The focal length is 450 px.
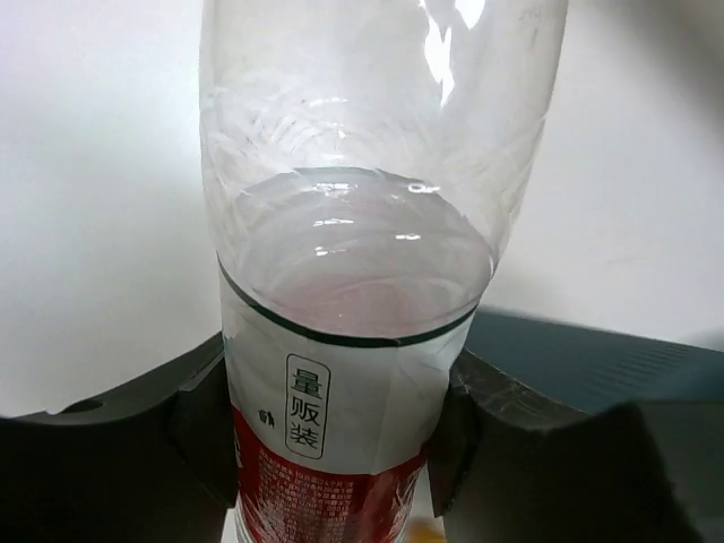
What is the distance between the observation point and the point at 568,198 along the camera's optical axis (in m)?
0.449

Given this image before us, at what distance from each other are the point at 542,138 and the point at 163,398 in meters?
0.440

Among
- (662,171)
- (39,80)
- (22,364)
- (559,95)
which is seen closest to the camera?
(39,80)

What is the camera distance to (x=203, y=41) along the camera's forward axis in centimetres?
31.0

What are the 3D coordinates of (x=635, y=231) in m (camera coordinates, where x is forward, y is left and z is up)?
(0.487, -0.312, 0.049)

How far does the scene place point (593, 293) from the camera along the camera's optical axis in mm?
481

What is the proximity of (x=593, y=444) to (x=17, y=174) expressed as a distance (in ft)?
1.202

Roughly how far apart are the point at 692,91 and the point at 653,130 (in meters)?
0.070

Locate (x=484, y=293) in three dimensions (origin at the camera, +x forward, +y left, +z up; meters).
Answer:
(0.436, -0.129, -0.017)

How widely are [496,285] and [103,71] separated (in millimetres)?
372

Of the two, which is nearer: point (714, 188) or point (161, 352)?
point (161, 352)

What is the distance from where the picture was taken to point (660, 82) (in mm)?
468

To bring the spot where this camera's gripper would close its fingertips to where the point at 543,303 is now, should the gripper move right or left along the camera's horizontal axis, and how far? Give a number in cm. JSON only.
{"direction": "right", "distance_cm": 20.3}

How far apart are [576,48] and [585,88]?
3.9 cm

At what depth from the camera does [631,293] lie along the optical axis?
1.642 ft

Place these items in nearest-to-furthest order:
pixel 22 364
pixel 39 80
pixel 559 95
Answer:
pixel 39 80, pixel 22 364, pixel 559 95

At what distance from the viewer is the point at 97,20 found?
29.8 centimetres

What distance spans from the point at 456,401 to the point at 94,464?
56 mm

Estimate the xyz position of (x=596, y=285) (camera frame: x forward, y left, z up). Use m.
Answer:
(0.481, -0.265, -0.011)

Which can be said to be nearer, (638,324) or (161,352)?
(161,352)

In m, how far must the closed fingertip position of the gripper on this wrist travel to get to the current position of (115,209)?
0.246

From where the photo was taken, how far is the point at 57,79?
29.5 cm

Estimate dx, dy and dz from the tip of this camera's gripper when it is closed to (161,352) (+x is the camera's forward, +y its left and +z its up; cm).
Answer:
(19.5, 14.5, -4.3)

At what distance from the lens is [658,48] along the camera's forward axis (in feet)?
1.510

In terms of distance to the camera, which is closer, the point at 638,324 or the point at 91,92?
the point at 91,92

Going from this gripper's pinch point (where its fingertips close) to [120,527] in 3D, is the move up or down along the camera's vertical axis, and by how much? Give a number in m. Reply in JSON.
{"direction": "down", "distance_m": 0.019}

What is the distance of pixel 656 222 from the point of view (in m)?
0.497
